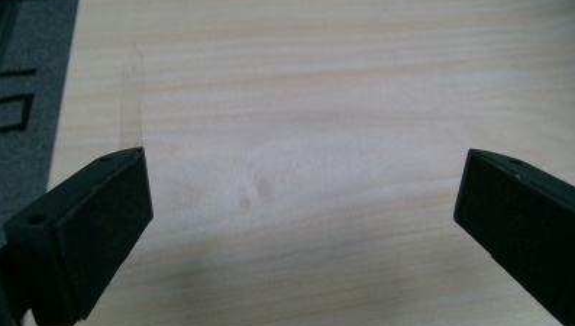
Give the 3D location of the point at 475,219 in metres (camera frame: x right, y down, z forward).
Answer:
(0.051, 0.015, 0.085)

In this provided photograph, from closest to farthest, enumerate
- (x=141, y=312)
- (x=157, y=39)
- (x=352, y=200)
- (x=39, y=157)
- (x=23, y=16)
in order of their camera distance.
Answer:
1. (x=141, y=312)
2. (x=352, y=200)
3. (x=157, y=39)
4. (x=39, y=157)
5. (x=23, y=16)

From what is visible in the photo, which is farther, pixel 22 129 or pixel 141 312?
pixel 22 129

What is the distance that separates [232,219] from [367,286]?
2.17 inches

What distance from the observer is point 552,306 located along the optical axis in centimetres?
6.6

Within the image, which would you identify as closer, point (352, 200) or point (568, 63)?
point (352, 200)

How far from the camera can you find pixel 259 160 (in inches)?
5.17

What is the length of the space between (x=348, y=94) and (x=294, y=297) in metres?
0.091

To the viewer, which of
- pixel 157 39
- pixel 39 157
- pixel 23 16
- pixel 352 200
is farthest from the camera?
pixel 23 16

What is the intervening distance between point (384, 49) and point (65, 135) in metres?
0.154

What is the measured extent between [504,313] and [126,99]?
6.82 inches

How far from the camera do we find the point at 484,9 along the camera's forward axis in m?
0.176

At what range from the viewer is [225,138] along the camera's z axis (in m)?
0.135

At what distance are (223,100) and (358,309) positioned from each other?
101 millimetres

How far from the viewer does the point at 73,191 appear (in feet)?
0.212

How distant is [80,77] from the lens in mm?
143

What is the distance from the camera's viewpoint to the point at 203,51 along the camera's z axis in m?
0.153

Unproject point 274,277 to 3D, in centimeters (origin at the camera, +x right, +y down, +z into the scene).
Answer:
(-0.5, 4.1, 11.4)

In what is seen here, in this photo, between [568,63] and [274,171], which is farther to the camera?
[568,63]

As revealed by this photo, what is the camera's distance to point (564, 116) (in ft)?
0.490

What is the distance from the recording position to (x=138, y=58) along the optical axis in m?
0.149

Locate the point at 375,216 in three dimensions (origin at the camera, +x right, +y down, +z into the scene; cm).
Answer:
(3.5, 2.1, 12.5)

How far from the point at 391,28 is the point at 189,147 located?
12.2 cm
